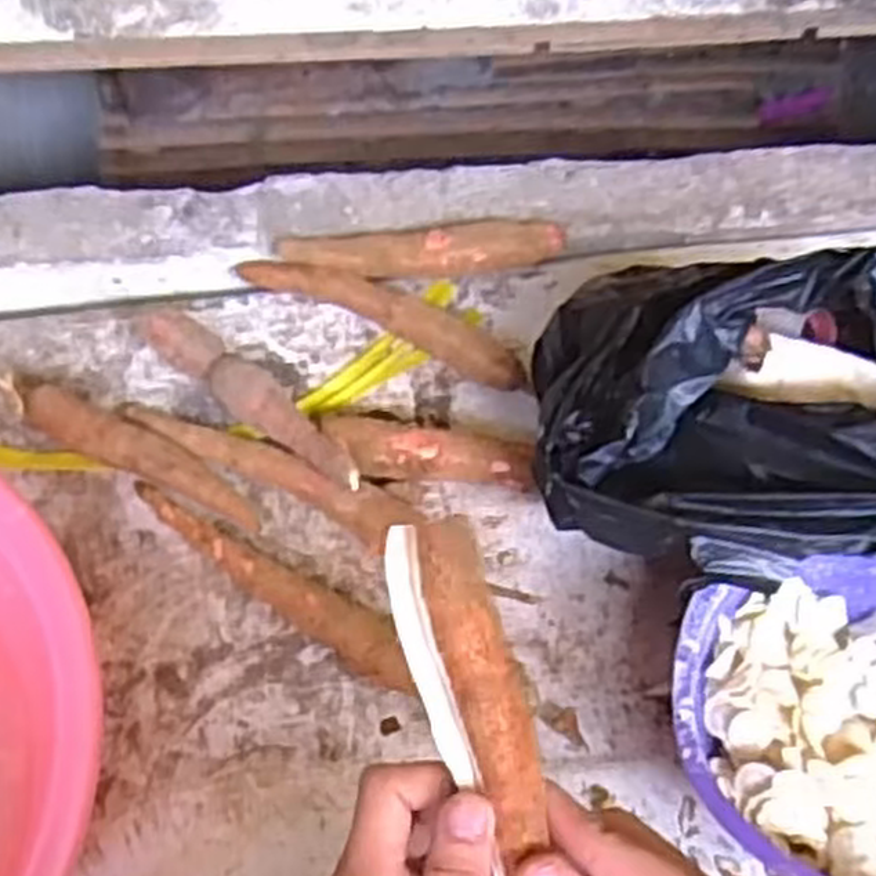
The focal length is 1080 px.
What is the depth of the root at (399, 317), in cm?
73.0
